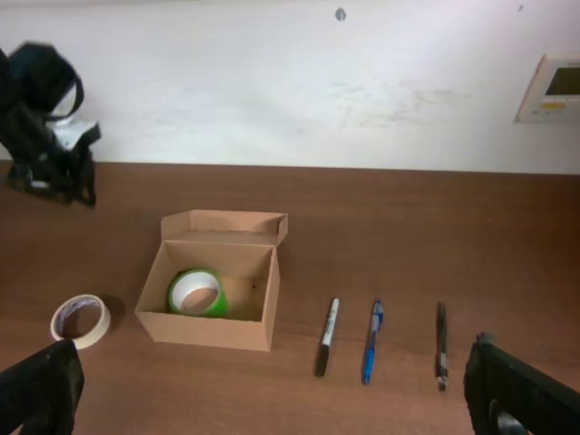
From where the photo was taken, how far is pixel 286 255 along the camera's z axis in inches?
29.16

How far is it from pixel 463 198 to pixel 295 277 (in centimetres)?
39.3

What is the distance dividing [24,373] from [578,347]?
2.414 feet

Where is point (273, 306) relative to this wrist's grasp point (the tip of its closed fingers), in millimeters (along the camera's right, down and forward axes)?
(-23, 109, 540)

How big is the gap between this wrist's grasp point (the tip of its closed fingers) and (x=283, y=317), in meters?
0.576

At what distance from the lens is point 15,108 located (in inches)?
16.72

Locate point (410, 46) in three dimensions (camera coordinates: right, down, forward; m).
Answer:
(0.207, -0.295, 0.680)

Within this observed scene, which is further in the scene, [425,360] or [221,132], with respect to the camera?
[221,132]

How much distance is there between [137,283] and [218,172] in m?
0.321

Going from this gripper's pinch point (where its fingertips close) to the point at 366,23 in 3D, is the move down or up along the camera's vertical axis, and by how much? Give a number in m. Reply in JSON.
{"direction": "up", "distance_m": 0.358}

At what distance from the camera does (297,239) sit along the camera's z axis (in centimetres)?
76.5

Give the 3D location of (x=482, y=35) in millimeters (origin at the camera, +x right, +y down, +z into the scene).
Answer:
(319, -301, 656)

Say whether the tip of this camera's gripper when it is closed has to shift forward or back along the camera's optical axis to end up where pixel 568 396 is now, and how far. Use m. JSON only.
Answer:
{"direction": "back", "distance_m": 0.026}

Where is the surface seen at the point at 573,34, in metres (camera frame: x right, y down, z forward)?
(0.454, -0.294, 0.641)

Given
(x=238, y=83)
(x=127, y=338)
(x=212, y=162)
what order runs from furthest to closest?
1. (x=212, y=162)
2. (x=238, y=83)
3. (x=127, y=338)

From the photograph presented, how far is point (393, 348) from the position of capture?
0.611 m

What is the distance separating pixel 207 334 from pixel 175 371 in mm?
81

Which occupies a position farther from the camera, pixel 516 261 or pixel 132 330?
pixel 516 261

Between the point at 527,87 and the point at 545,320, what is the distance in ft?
1.336

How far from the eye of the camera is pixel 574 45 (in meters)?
0.654

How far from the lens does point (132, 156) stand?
934mm

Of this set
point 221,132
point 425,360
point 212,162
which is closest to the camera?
point 425,360

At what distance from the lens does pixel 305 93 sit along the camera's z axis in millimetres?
766

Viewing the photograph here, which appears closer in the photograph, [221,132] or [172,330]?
[172,330]

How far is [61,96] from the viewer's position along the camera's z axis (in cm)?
48.0

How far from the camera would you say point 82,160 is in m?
0.533

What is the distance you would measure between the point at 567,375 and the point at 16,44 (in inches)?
43.28
